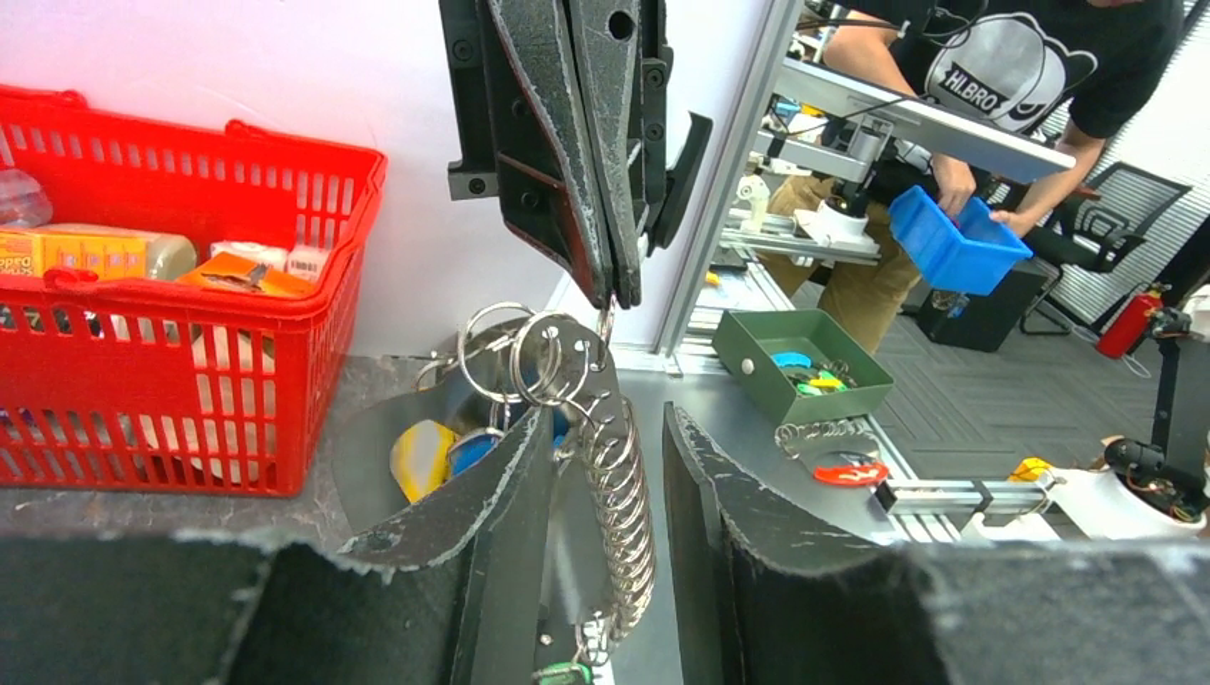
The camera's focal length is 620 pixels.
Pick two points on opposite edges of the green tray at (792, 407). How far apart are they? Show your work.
True size ~ 23.3 cm
Edge pixels: (728, 368), (880, 365)
Size in pixels = sqrt((880 - 728)**2 + (368 - 365)**2) = 152 px
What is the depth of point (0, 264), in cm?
45.2
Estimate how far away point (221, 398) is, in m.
0.476
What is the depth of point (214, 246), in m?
0.654
